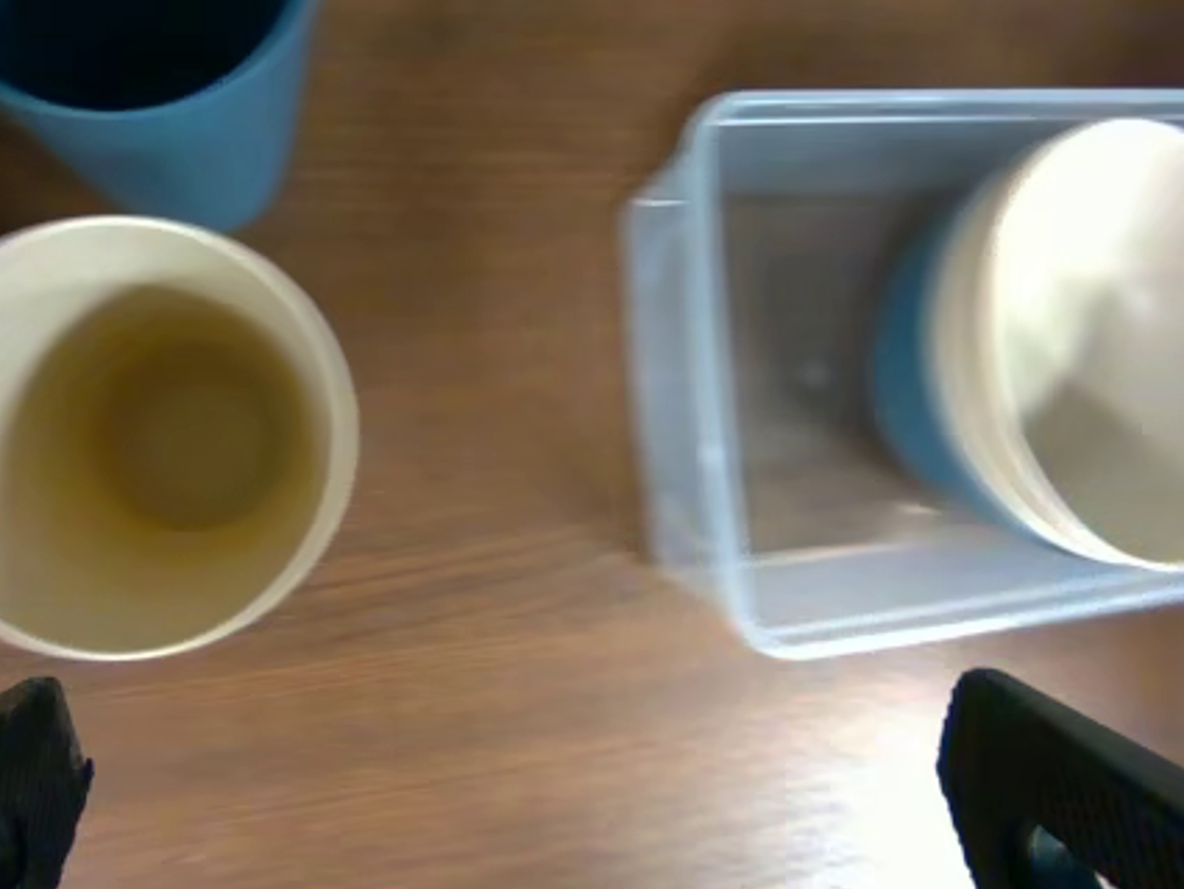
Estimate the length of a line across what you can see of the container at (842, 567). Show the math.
Real span ≈ 18.7 cm
Edges: (1016, 90), (1016, 625)
Apparent span = 625 − 90 = 535 px
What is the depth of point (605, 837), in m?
0.377
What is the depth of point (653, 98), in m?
0.394
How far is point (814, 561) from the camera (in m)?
0.403
